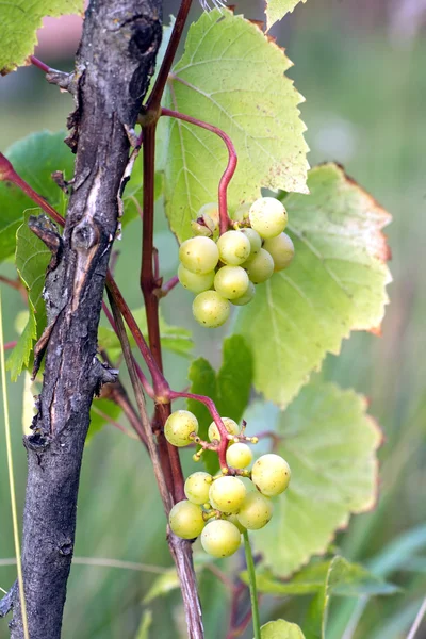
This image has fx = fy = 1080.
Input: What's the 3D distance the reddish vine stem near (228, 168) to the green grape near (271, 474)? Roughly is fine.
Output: ~11 centimeters
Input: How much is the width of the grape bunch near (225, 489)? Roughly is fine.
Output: ~4 centimeters
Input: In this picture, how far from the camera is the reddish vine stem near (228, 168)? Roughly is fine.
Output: ~41 centimeters
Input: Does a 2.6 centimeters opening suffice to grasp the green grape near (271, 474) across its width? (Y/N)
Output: Y
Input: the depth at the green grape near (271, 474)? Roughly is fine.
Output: ~39 centimeters
